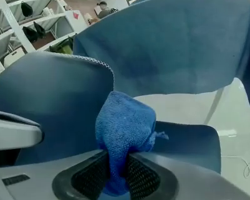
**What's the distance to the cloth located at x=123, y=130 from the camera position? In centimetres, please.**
approximately 10.1 cm

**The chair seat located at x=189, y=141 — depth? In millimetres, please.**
approximately 250 mm

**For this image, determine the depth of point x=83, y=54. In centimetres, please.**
approximately 31.3 cm

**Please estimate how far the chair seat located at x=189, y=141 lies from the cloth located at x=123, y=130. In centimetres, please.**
approximately 27.2 cm

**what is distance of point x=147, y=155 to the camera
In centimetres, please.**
approximately 8.8 cm

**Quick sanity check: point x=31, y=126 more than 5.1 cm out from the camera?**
yes

